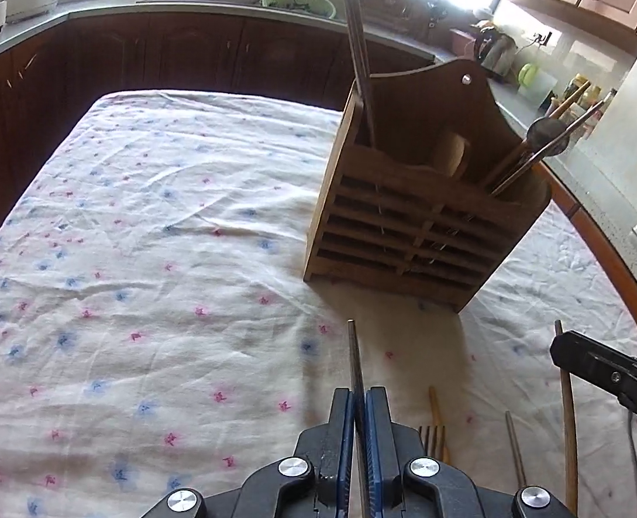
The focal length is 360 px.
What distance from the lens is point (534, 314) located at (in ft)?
1.06

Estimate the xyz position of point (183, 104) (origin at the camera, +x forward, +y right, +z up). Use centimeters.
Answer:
(45.1, -19.0, 22.0)

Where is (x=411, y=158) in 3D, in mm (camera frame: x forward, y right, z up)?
(261, 68, 77)

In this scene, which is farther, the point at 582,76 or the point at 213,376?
the point at 582,76

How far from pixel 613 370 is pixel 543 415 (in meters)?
0.15

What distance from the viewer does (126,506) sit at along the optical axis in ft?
0.44

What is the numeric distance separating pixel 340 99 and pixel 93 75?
3.280 ft

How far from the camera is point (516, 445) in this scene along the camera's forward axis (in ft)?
0.69

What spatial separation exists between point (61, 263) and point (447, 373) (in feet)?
1.01

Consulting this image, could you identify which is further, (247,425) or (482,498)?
(247,425)

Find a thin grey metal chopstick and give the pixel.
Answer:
(354, 354)

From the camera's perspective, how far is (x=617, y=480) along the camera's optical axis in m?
0.20

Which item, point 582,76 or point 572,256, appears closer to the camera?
point 572,256

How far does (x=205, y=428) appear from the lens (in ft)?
0.59

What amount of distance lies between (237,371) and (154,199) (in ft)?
0.60

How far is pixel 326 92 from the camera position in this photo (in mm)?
1297

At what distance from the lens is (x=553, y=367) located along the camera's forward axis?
0.28 m

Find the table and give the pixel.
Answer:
[138, 273]

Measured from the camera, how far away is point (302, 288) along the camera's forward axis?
27.0cm
